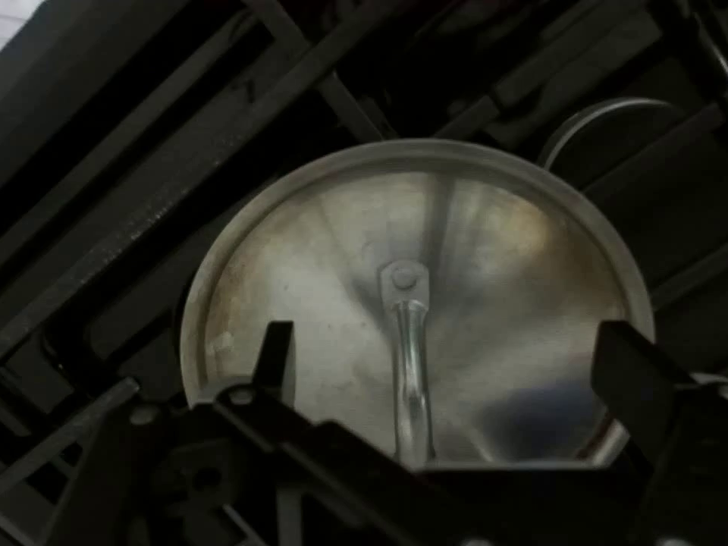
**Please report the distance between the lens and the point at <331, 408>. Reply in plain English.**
The distance from the camera to the point at <331, 408> is 21.4 cm.

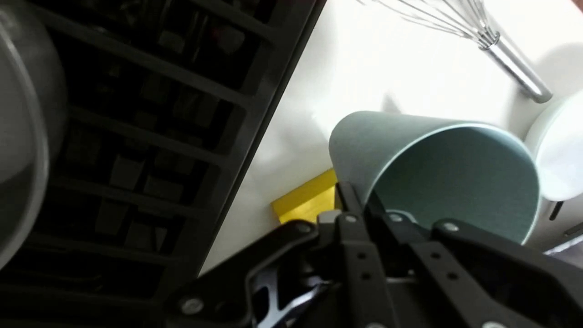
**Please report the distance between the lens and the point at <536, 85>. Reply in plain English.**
The distance from the camera to the point at <536, 85> is 33.6 cm.

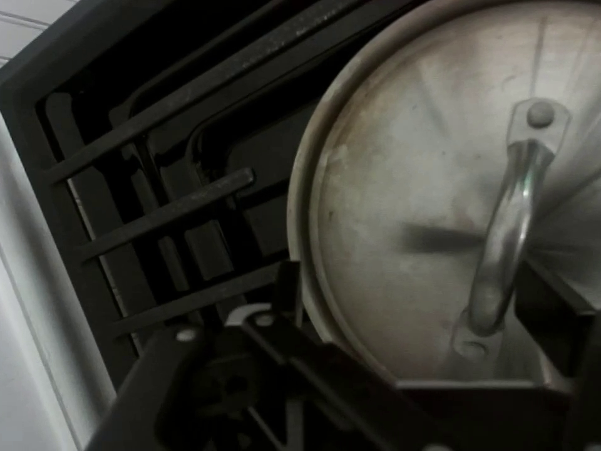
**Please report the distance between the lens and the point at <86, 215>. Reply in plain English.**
The distance from the camera to the point at <86, 215> is 30.0 cm.

